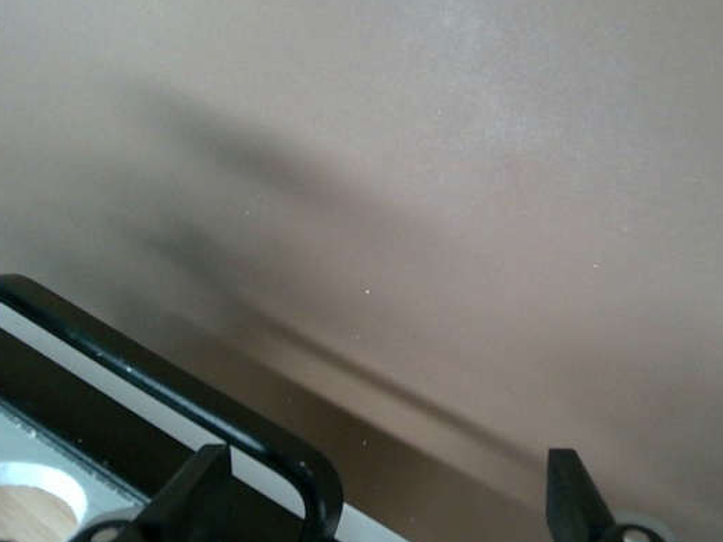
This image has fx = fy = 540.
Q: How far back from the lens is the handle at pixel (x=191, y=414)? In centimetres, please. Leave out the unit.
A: 17
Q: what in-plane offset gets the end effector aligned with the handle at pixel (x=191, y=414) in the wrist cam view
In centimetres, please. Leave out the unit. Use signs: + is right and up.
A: -7, +1
